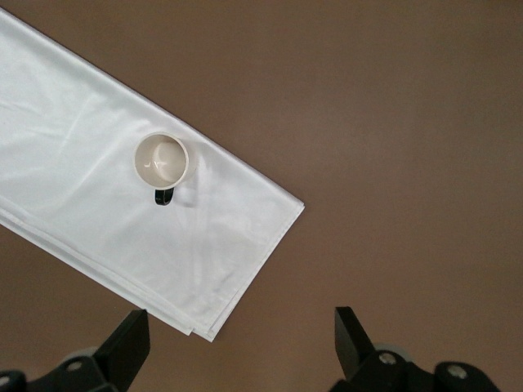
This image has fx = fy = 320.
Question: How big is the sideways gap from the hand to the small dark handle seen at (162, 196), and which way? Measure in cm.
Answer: 16.5 cm to the left

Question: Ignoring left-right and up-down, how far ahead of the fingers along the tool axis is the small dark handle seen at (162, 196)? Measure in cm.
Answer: 40.3 cm

